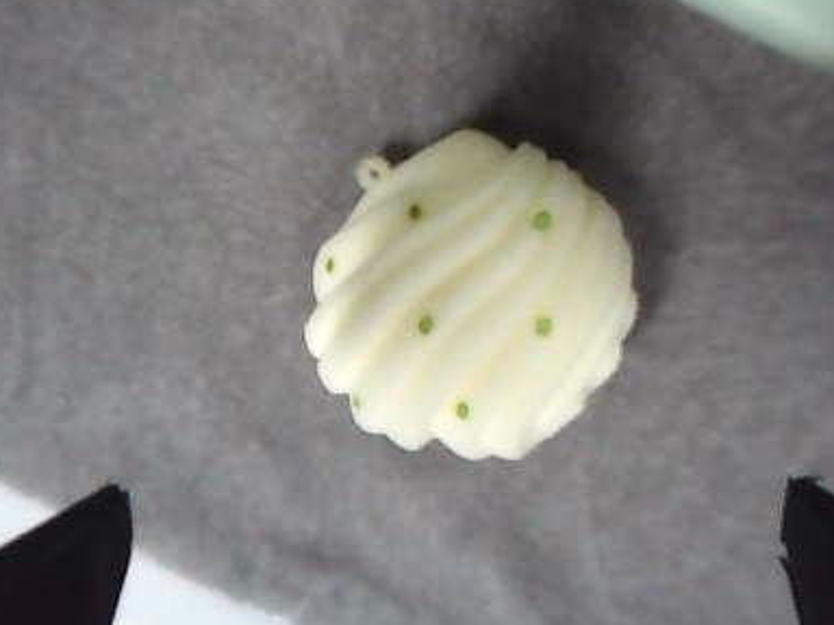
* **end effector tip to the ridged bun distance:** 4.3 centimetres.
